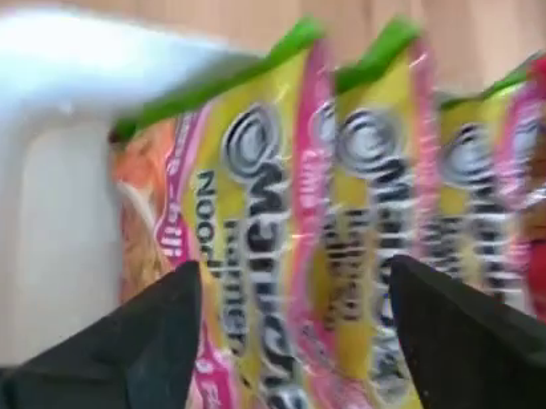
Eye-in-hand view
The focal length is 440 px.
Q: Would you say the orange-yellow packet at (221,162) is less than 3.2 cm from the gripper's fingertips? (Y/N)
A: N
